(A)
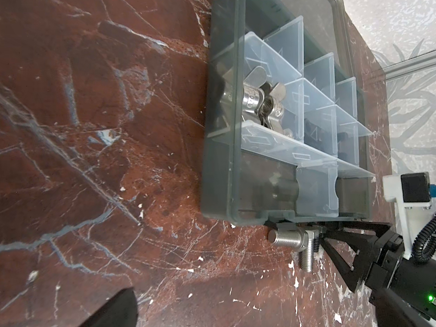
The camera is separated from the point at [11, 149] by 140 millimeters.
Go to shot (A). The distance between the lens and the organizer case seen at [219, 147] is 185 millimeters.
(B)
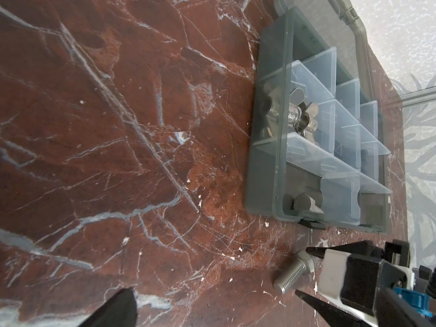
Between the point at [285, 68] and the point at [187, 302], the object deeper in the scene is the point at [285, 68].
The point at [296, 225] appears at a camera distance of 280 millimeters.
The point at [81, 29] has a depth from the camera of 165 millimeters.
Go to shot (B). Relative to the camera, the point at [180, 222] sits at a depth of 191 millimeters.
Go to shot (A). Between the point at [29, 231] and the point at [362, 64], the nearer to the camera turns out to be the point at [29, 231].
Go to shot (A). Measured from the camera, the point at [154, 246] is 179 millimeters away.
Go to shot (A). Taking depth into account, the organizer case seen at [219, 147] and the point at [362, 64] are 546 millimeters apart.
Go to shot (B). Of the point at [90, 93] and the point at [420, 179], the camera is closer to the point at [90, 93].
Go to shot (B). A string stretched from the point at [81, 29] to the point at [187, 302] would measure 188 millimeters.
